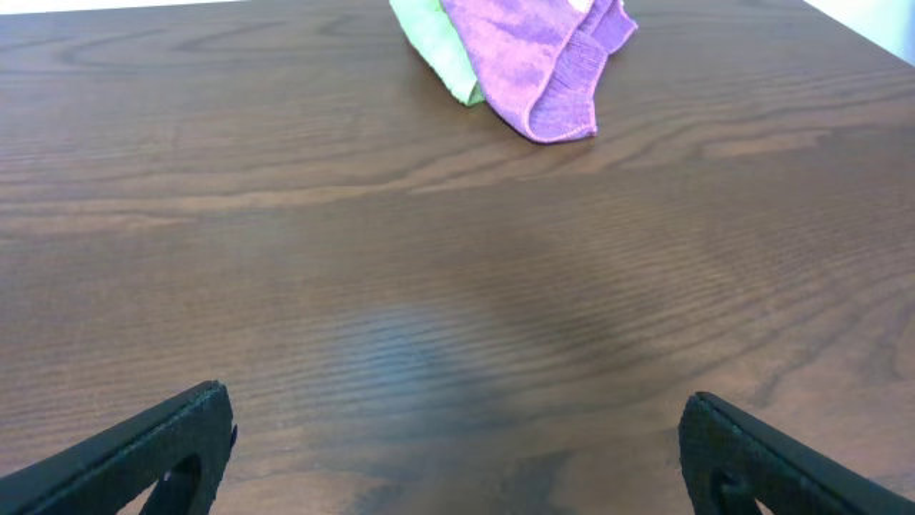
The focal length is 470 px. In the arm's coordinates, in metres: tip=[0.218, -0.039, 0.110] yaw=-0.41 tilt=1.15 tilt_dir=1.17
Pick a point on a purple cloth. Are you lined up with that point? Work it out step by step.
Purple cloth: at (541, 43)
Going straight down, the gripper lands: below the picture
Offset right in the picture ≈ 0.067 m
Offset up in the picture ≈ 0.342 m
Picture right, in the arm's axes = (cos(yaw), sin(yaw)) = (cos(-0.41), sin(-0.41)) = (0.917, -0.399)
Picture up, in the arm's axes = (-sin(yaw), cos(yaw)) = (0.399, 0.917)
Move = offset right · picture right + offset up · picture up = 0.067 · (0.917, -0.399) + 0.342 · (0.399, 0.917) = (0.198, 0.287) m
Target = tip + move = (0.218, -0.039) + (0.198, 0.287) = (0.416, 0.248) m
Length of the move = √(0.198² + 0.287²) = 0.349 m
Lined up (within 0.02 m)? 0.349 ≥ 0.02, so no
